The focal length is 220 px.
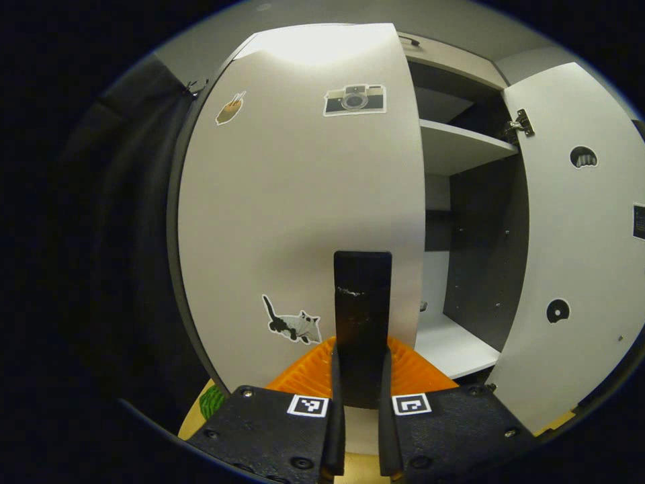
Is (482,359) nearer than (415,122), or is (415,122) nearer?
(415,122)

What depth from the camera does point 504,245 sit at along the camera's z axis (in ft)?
0.897

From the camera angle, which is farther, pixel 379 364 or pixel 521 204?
pixel 521 204

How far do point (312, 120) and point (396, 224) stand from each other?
0.123 m

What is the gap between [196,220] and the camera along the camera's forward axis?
6.43 inches

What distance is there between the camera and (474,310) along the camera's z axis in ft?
1.161

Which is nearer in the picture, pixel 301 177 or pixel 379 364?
pixel 379 364

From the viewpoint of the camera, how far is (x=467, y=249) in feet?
1.282

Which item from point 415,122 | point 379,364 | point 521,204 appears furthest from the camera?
point 521,204

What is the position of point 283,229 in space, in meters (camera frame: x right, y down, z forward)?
(-0.030, -0.011, 0.164)

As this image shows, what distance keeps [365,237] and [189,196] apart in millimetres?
158

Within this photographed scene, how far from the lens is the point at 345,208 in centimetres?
16.1

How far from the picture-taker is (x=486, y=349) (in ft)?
0.934

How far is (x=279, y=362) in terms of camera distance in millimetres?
177

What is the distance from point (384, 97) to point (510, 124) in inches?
10.15

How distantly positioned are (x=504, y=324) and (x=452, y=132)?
1.235 ft

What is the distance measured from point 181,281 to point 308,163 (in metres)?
0.165

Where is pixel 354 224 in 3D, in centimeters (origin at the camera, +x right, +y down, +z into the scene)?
(2.4, -1.5, 16.2)

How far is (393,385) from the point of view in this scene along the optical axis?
0.078m

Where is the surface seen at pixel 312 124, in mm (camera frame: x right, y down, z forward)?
(-13, -111, 156)

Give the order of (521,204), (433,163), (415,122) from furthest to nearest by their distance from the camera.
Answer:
(433,163)
(521,204)
(415,122)

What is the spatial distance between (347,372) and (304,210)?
13.3cm

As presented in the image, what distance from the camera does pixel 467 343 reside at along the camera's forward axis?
0.330 meters
